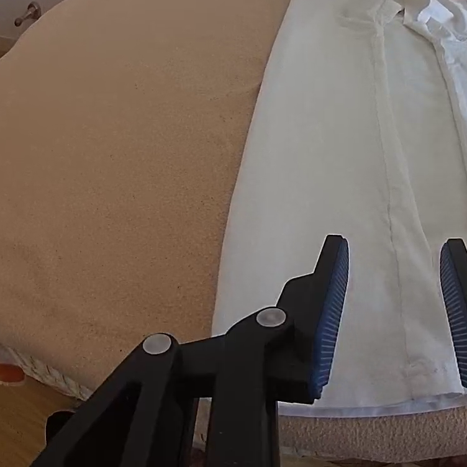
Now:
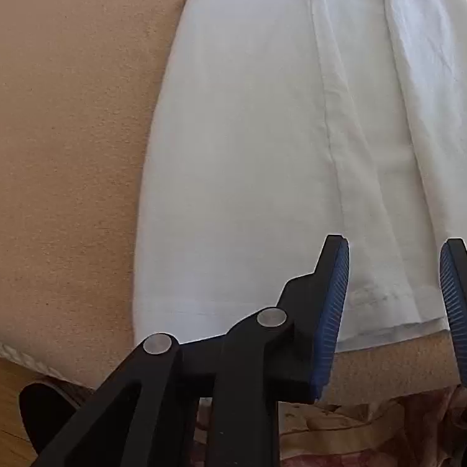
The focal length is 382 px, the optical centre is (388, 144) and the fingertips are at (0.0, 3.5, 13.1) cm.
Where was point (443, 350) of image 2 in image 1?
out of view
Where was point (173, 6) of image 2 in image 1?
[248, 92]
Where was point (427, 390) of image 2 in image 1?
[462, 454]
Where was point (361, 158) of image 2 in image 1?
[419, 249]
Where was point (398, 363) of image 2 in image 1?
[438, 428]
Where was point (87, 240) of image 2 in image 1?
[165, 300]
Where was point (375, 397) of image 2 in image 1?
[414, 456]
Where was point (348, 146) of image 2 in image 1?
[408, 238]
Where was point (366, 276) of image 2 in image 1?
[422, 352]
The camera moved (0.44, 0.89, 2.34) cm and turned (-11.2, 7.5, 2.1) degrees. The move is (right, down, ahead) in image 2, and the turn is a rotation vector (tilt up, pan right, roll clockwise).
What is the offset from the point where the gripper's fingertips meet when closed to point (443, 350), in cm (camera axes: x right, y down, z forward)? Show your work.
In image 1: out of view, so can't triangulate
Depth ≈ 15.1 cm
Right of the camera ≈ 2.5 cm
Down from the camera ≈ 9.2 cm
Offset = (right, down, depth) - fingertips = (2.5, 9.2, 15.1) - (0.0, 3.5, 13.1) = (2.5, 5.7, 2.0) cm
Between the fingers? no
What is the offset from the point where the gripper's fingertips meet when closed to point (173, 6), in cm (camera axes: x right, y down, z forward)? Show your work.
In image 1: (248, 92)
Lens distortion: too large to triangulate
Depth ≈ 21.1 cm
Right of the camera ≈ -14.2 cm
Down from the camera ≈ -9.1 cm
Offset = (right, down, depth) - fingertips = (-14.2, -9.1, 21.1) - (0.0, 3.5, 13.1) = (-14.2, -12.6, 8.0) cm
Between the fingers? no
